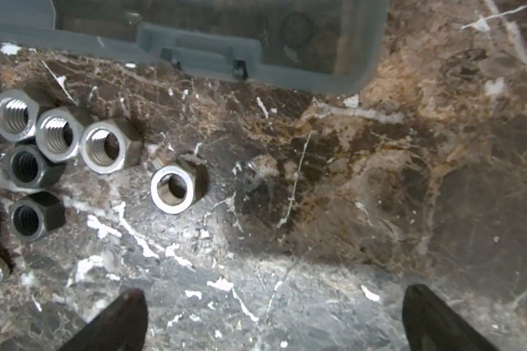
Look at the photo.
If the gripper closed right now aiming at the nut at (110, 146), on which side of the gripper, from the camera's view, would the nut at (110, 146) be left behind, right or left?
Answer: left
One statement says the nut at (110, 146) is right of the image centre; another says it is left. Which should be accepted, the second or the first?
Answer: the second
